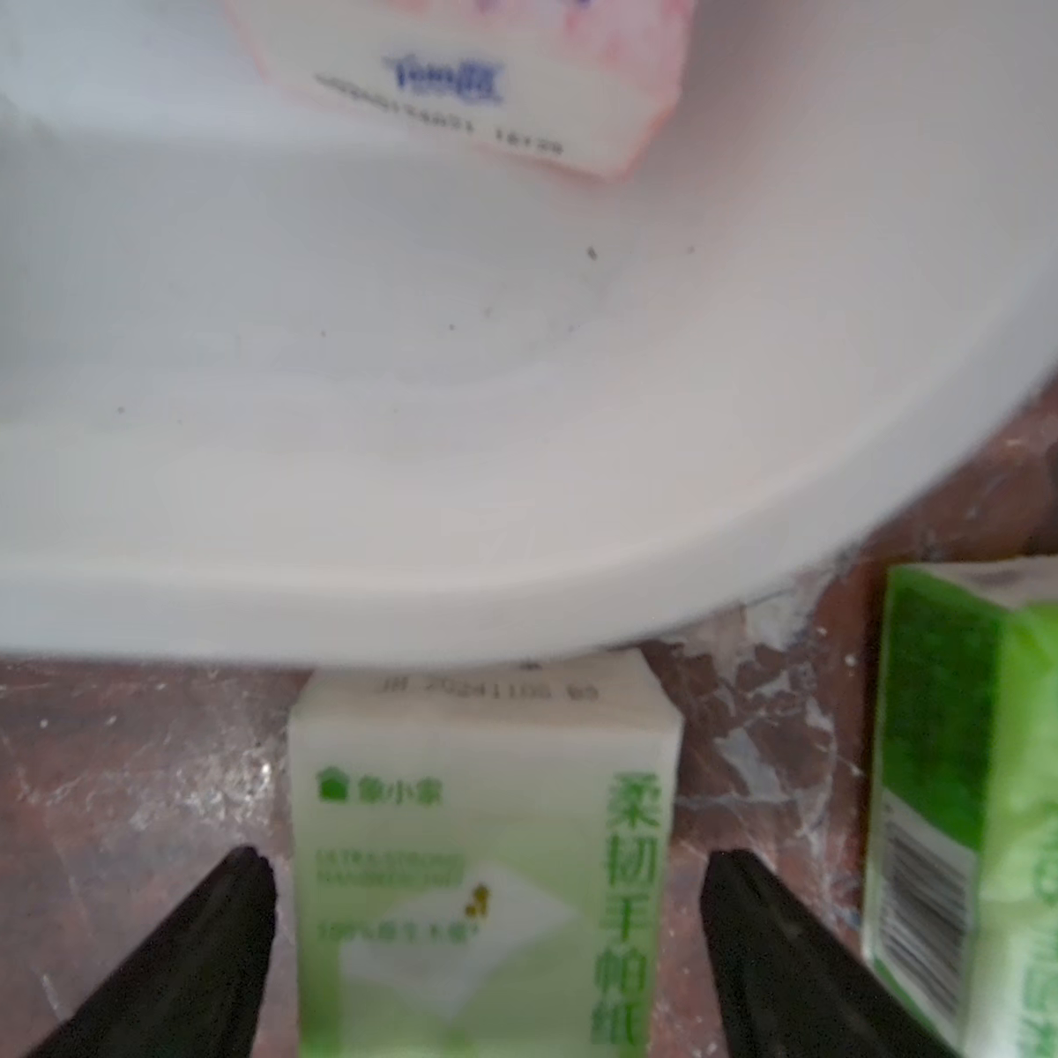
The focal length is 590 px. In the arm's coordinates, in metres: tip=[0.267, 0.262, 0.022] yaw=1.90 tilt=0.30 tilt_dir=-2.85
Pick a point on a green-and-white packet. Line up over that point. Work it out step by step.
Green-and-white packet: pixel (465, 816)
Going straight down, the gripper lands at: (490, 871)
Gap right in the image ≈ -0.003 m
Gap up in the image ≈ 0.018 m
Image right, in the arm's axes = (cos(yaw), sin(yaw)) = (cos(1.90), sin(1.90)) = (-0.323, 0.946)
Image up, in the arm's axes = (-sin(yaw), cos(yaw)) = (-0.946, -0.323)
Move = gap right × image right + gap up × image up = -0.003 × (-0.323, 0.946) + 0.018 × (-0.946, -0.323) = (-0.016, -0.009) m
New position = tip + move = (0.267, 0.262) + (-0.016, -0.009) = (0.251, 0.253) m
Distance to move = √((-0.016)² + (-0.009)²) = 0.018 m
Already lined up (within 0.02 m)? 0.018 < 0.02, so yes
